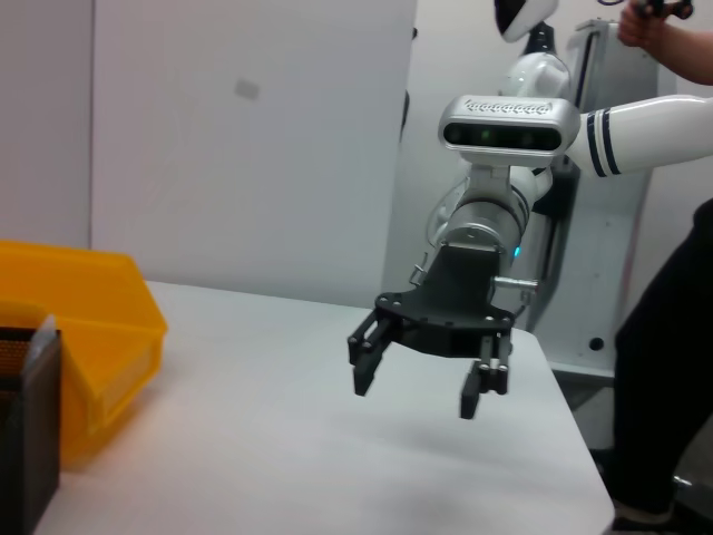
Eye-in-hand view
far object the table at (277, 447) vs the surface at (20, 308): The table at (277, 447).
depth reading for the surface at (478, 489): 503 mm.
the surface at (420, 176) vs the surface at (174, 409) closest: The surface at (174, 409).
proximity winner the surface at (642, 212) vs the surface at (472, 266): The surface at (472, 266).
